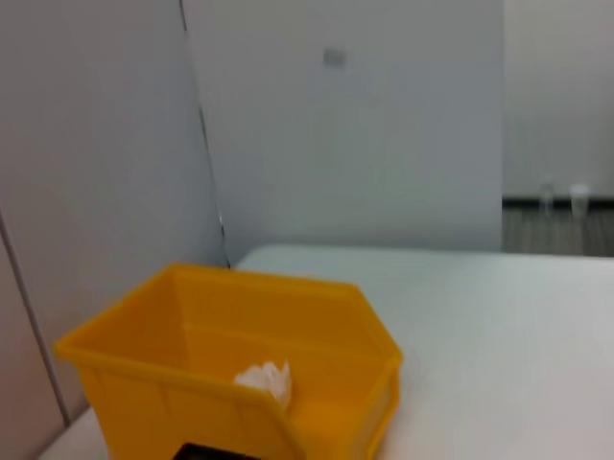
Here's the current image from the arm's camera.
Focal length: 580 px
Question: Roughly how far is pixel (601, 168) from the yellow trash can seen at (326, 335) in the actual scene? A rough figure will do.
Answer: 219 cm

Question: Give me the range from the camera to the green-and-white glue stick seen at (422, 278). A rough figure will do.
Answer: can't see any green-and-white glue stick

Question: Tell me how far into the scene pixel (80, 281) sits, measured from the camera. A rough figure will do.
Answer: 55 cm

Question: Is the camera closer to pixel (536, 198) than to pixel (438, 308)?
Answer: no

